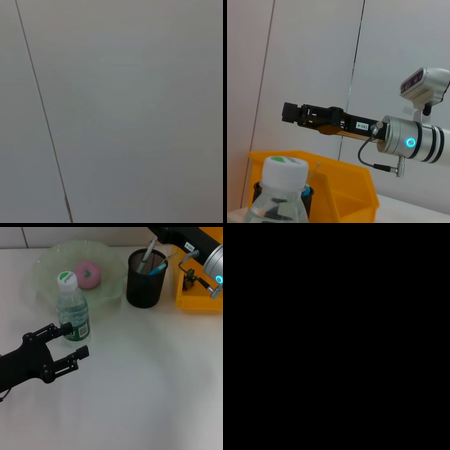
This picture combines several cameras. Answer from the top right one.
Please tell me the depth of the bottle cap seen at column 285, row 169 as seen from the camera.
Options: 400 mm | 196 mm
196 mm
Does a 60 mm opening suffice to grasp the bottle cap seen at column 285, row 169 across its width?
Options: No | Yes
Yes
